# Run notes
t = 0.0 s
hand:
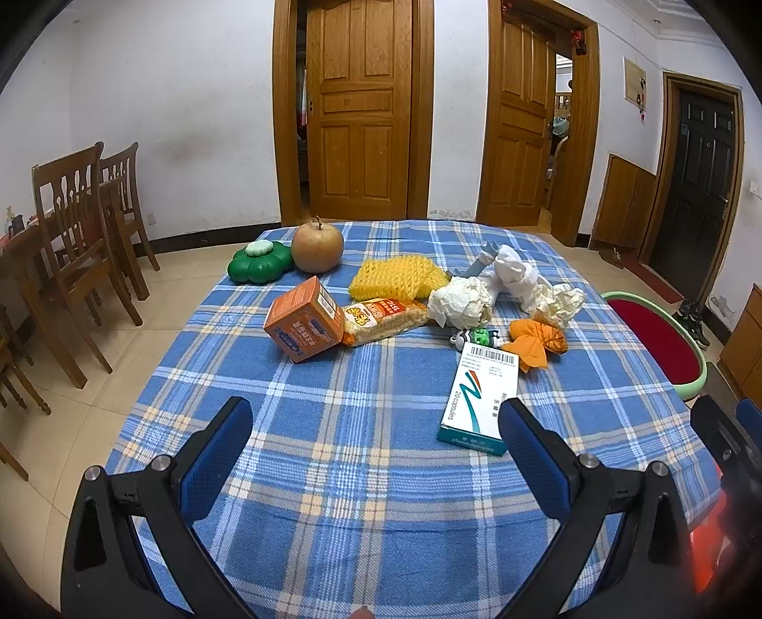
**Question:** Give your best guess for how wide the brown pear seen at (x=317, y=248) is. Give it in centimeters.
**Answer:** Around 6.6 cm

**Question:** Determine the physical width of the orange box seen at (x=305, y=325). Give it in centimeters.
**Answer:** Around 5.8 cm

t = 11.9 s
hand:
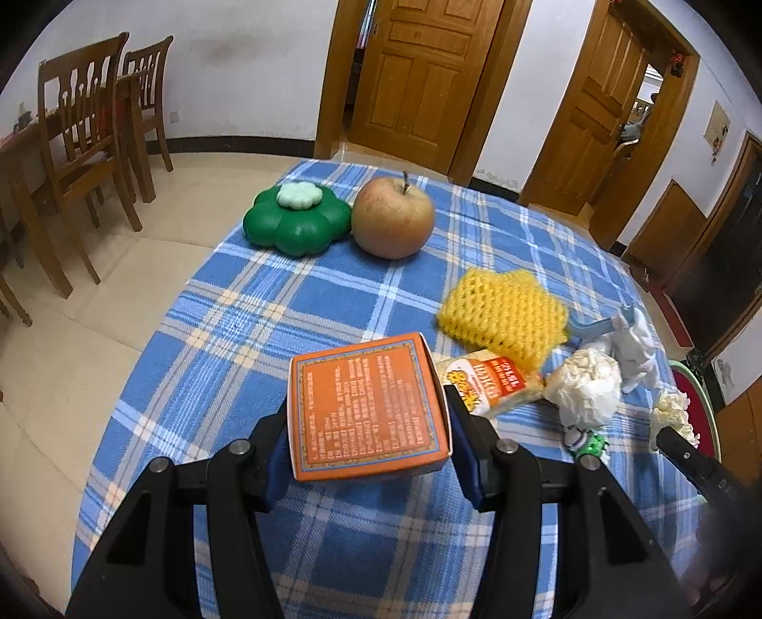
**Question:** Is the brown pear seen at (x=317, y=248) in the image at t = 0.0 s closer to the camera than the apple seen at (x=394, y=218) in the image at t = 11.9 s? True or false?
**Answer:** False

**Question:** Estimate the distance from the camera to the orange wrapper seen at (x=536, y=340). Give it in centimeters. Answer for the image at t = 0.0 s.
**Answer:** Around 23.4 cm

